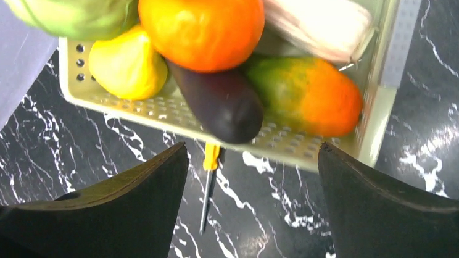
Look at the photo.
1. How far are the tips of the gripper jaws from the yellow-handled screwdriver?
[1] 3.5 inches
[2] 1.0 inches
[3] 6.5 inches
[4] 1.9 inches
3
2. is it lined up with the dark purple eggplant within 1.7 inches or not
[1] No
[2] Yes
2
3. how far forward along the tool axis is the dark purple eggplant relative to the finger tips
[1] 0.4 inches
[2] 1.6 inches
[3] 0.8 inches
2
